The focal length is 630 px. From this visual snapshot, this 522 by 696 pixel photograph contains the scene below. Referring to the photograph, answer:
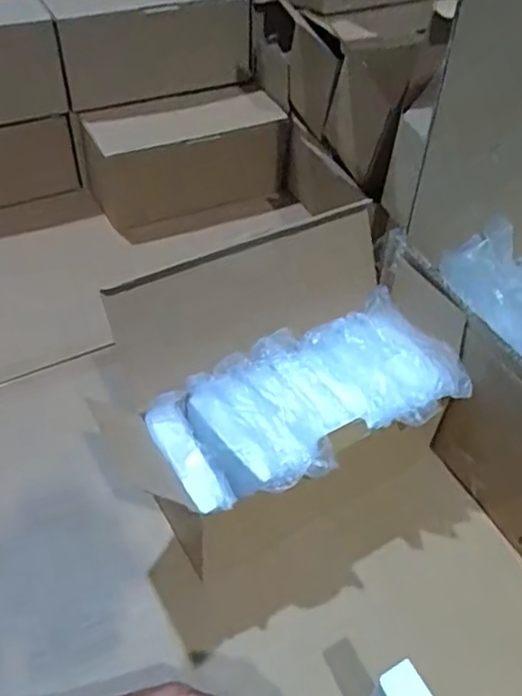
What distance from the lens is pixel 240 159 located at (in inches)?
28.48

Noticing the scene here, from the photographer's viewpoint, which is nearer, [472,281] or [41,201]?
[472,281]

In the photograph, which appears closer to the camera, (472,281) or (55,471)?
(472,281)

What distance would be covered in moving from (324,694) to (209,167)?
0.547 meters

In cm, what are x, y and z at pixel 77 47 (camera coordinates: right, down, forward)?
(-18.6, -30.5, 63.8)

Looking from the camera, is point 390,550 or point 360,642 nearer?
point 360,642

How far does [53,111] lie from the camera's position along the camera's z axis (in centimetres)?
66.4

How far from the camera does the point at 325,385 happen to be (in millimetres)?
448

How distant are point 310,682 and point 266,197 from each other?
1.823ft

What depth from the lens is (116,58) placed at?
26.28 inches

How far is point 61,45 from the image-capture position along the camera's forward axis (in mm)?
625

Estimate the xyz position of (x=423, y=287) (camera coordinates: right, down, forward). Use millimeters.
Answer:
(122, -45, 466)

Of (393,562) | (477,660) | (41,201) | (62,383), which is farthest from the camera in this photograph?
(41,201)

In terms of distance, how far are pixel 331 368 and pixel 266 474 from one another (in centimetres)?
9.8

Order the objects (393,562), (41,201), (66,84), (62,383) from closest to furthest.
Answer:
1. (393,562)
2. (62,383)
3. (66,84)
4. (41,201)

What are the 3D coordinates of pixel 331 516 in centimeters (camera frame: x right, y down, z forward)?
(5.4, 12.8, 47.6)

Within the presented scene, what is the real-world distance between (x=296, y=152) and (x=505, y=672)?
560 mm

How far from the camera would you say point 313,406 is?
0.432m

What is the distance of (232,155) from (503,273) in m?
0.355

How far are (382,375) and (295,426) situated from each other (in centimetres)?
7.9

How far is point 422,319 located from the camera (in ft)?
1.543

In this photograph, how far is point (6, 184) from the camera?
0.697m

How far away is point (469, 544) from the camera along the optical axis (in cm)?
46.1
